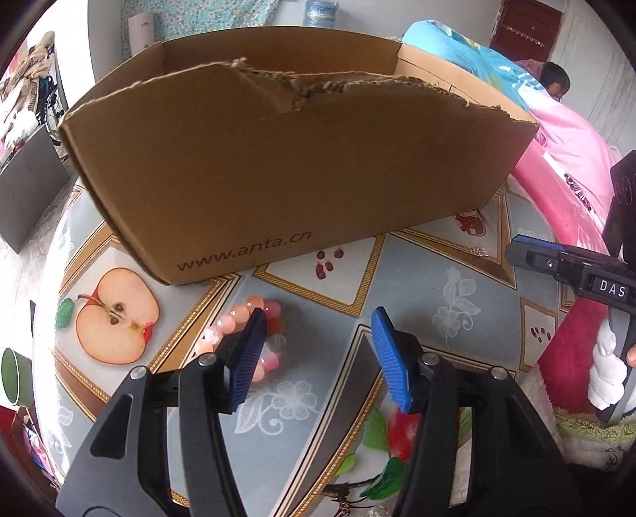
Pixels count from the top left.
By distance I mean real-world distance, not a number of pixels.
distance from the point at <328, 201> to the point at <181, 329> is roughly 107 millimeters
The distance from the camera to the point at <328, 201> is 119 millimeters.
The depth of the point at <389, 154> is 104 millimeters.
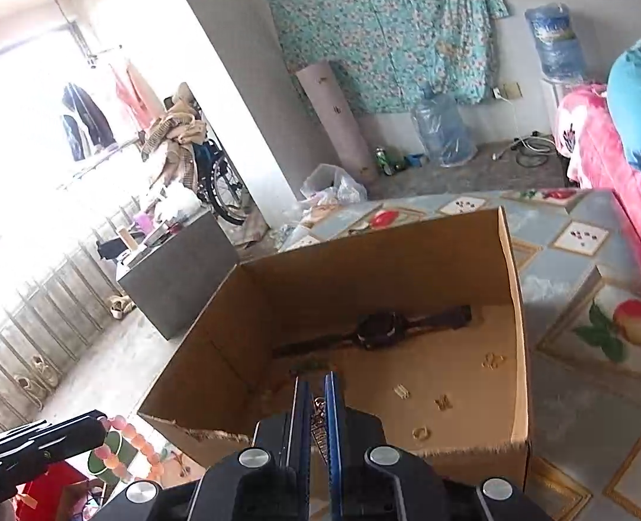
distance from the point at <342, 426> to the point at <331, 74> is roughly 2150 millimeters
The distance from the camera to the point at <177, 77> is 2255 millimeters.
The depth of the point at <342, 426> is 86 millimeters.
